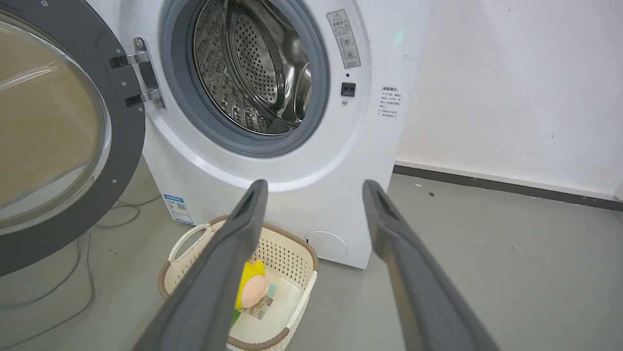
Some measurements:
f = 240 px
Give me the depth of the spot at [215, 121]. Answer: 21.6 in
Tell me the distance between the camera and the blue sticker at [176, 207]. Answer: 27.8 in
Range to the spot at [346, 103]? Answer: 15.9 in
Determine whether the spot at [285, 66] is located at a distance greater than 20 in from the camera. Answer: yes
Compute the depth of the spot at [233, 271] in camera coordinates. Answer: 2.8 in
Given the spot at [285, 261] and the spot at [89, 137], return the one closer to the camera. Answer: the spot at [89, 137]
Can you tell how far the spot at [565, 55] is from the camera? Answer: 25.3 in
